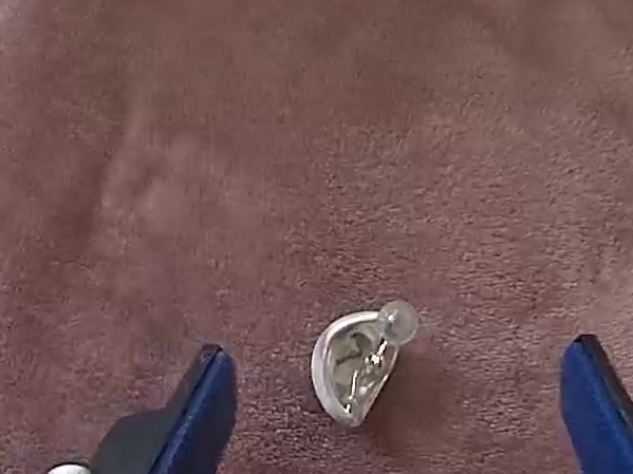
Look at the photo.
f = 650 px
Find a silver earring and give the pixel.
356,362

